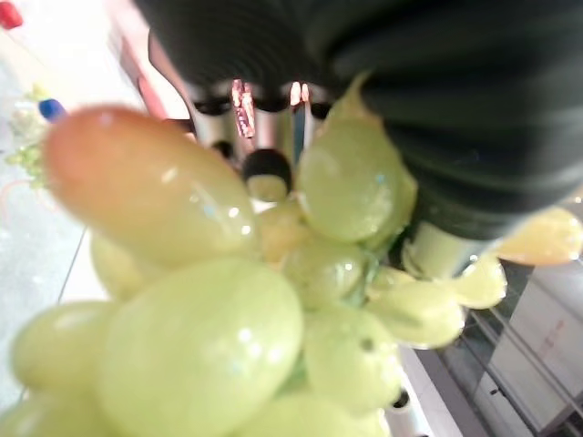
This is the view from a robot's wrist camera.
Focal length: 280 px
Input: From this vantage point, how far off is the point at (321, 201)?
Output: By my estimate, the point at (321, 201) is 70 mm from the camera.
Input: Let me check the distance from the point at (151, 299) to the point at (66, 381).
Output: The 3D distance between the point at (151, 299) and the point at (66, 381) comes to 26 mm.
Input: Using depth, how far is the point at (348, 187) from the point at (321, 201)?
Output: distance from the point at (348, 187) to the point at (321, 201) is roughly 8 mm
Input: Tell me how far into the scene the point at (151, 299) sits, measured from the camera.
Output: The camera's distance to the point at (151, 299) comes out to 62 mm.
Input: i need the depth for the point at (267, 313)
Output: The point at (267, 313) has a depth from the camera of 67 mm.
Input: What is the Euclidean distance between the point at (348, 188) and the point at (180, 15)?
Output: The point at (180, 15) lies at a distance from the point at (348, 188) of about 53 mm.
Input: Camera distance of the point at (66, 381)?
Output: In camera coordinates, the point at (66, 381) has a depth of 63 mm.
